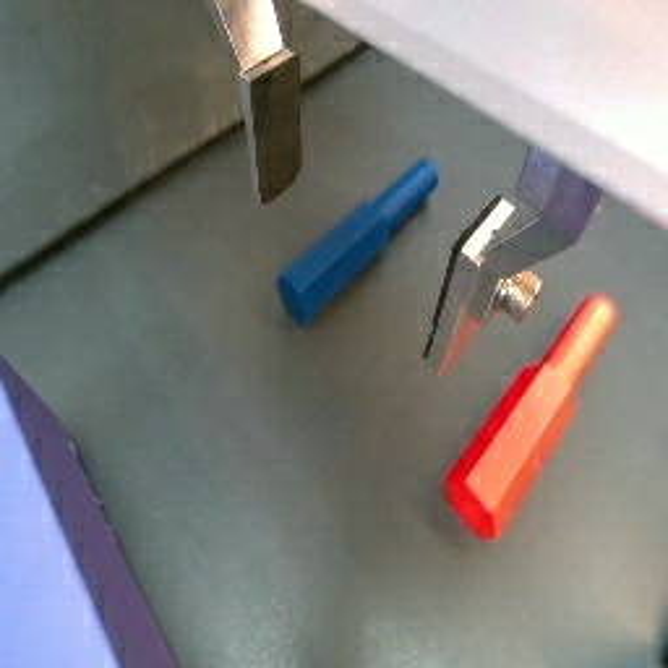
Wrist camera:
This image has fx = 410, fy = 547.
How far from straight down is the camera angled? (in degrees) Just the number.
35
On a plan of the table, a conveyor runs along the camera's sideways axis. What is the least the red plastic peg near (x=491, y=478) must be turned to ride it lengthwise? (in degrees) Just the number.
43
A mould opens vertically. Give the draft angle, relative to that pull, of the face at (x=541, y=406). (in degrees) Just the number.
88
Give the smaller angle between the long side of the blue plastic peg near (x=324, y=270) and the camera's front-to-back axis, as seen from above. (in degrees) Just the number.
47
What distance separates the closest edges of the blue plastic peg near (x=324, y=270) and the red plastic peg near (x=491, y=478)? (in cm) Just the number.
7.5
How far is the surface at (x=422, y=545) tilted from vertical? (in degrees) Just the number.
90
